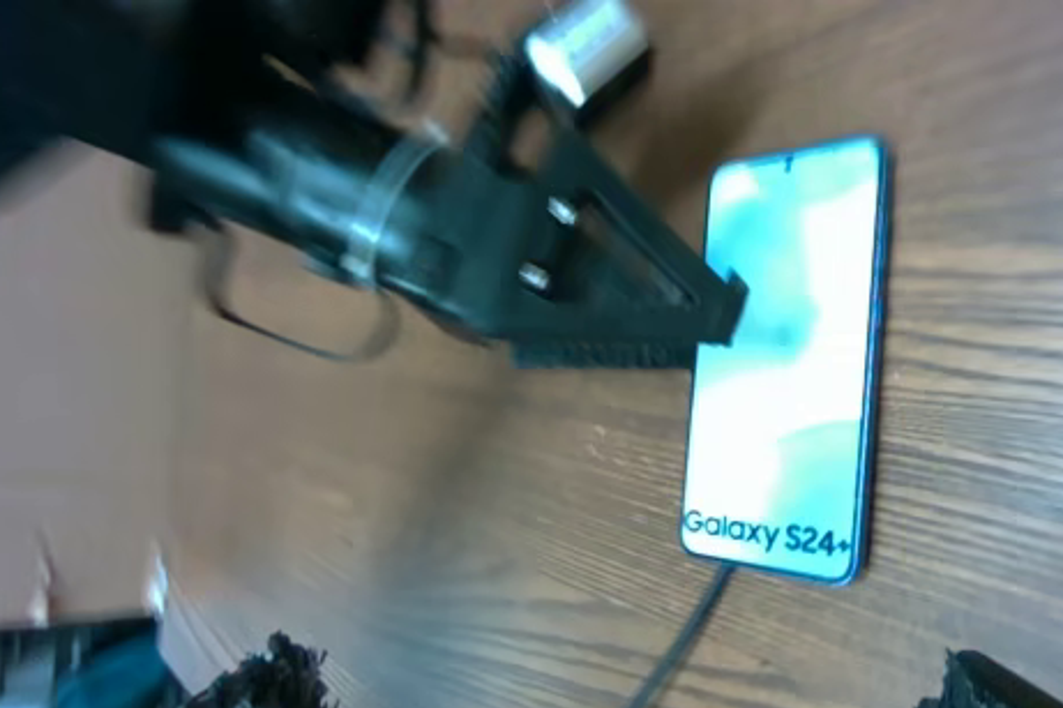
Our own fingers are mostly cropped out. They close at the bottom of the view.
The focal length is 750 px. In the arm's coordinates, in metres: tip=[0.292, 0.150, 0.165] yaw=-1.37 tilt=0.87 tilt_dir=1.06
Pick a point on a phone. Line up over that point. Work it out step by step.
Phone: at (782, 407)
Spot straight below the gripper: (1036, 572)
Error right in the image ≈ -0.082 m
Error up in the image ≈ 0.055 m
Image right, in the arm's axes = (cos(yaw), sin(yaw)) = (cos(-1.37), sin(-1.37)) = (0.199, -0.980)
Image up, in the arm's axes = (-sin(yaw), cos(yaw)) = (0.980, 0.199)
Move = error right · image right + error up · image up = -0.082 · (0.199, -0.980) + 0.055 · (0.980, 0.199) = (0.038, 0.091) m
New position = tip + move = (0.292, 0.150) + (0.038, 0.091) = (0.330, 0.241) m
Length of the move = √(0.038² + 0.091²) = 0.099 m
Lined up before the move (within 0.02 m)? 0.099 ≥ 0.02, so no
